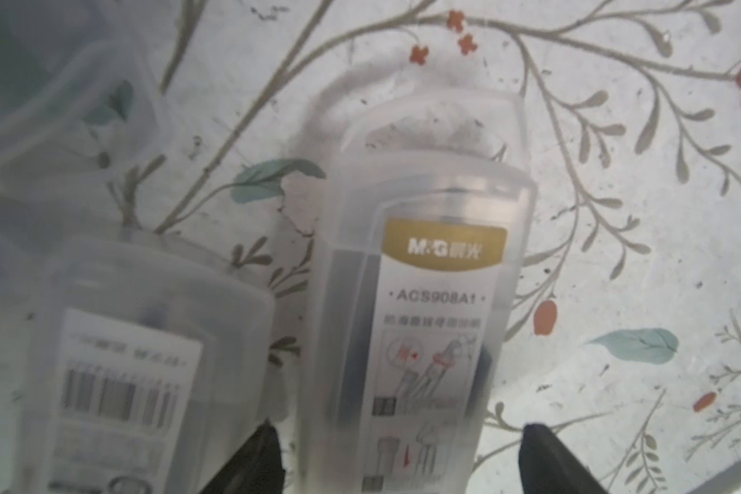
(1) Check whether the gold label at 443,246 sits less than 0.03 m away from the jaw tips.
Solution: no
